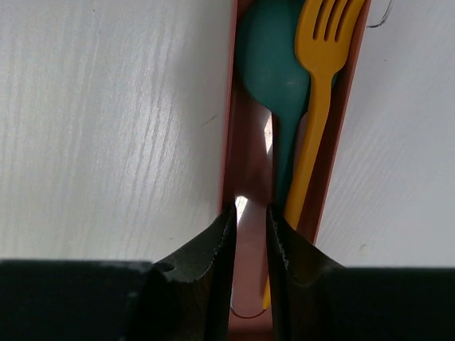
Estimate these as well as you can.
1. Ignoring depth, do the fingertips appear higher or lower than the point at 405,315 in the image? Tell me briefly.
The fingertips are higher in the image.
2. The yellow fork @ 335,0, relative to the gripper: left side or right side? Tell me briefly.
The yellow fork @ 335,0 lies to the gripper's right.
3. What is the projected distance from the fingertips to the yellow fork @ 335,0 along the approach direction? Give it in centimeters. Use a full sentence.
The approach-axis offset between the TCP and the yellow fork @ 335,0 is 3.0 cm.
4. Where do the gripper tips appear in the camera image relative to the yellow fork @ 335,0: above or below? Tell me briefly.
The gripper tips appear below the yellow fork @ 335,0 in the camera image.
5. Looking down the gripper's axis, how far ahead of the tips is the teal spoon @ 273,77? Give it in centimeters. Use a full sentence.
Along the gripper's pointing direction, the teal spoon @ 273,77 lies ahead of the fingertips by 1.7 cm.
